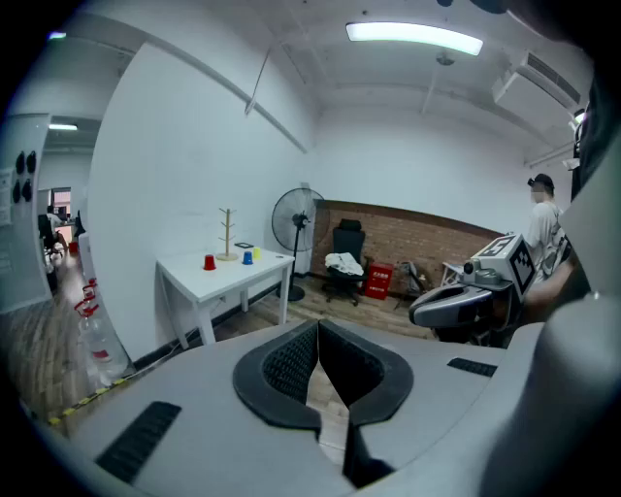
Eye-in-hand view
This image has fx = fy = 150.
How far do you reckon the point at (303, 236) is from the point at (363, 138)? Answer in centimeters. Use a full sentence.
Taking depth into account, the point at (303, 236) and the point at (363, 138) are 181.8 cm apart.

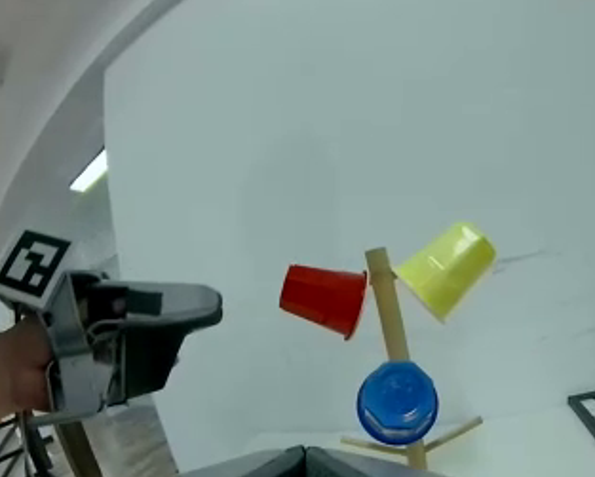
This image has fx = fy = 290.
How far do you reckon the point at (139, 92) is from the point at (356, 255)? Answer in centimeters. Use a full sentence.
Taking depth into account, the point at (139, 92) and the point at (356, 255) are 88.9 cm apart.

